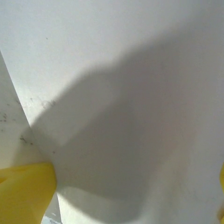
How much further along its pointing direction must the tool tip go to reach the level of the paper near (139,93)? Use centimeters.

approximately 3.1 centimeters

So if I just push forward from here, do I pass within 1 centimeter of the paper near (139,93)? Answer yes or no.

no

